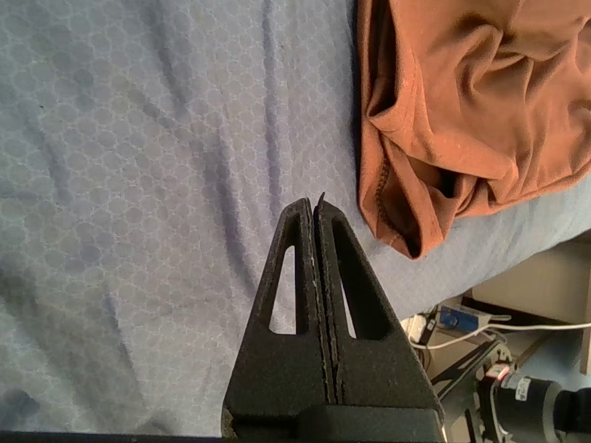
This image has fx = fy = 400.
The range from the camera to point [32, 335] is 140 millimeters.
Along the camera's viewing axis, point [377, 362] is 78 millimeters out.
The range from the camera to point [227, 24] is 179 millimeters.
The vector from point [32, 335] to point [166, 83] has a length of 109 millimeters.
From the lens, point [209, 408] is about 216 millimeters away.
